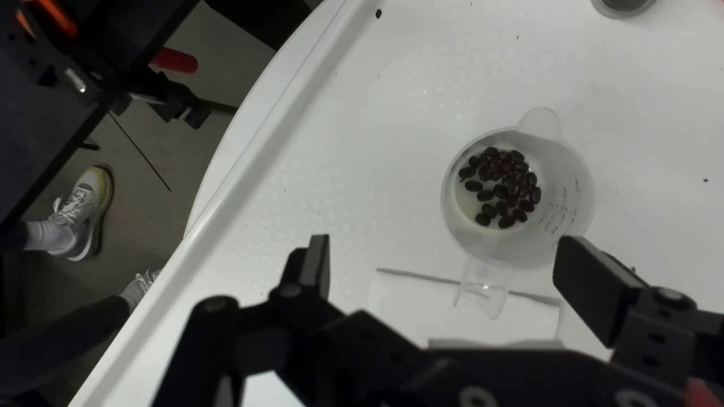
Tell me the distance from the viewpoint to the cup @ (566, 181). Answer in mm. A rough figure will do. Maybe 314 millimetres.
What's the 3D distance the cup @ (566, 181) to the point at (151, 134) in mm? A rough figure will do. Roughly 1222 millimetres in a straight line.
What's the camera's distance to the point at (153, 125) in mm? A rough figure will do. It's roughly 1233 millimetres from the lens.
